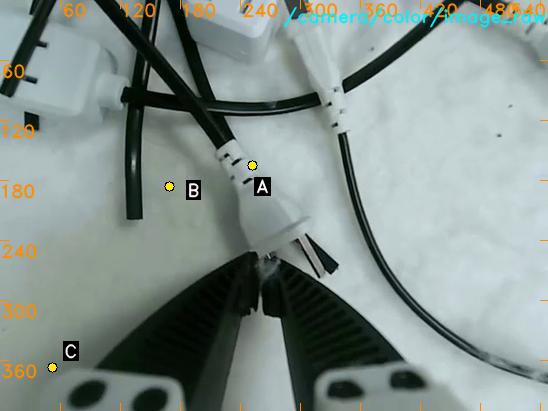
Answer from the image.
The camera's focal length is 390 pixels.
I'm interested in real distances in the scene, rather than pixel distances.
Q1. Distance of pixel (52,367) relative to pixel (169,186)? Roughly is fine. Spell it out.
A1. Seven centimetres

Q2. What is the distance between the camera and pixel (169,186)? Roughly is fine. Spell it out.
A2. Fourteen centimetres

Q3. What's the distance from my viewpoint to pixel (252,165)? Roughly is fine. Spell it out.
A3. Thirteen centimetres

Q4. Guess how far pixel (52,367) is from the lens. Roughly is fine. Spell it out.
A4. Thirteen centimetres

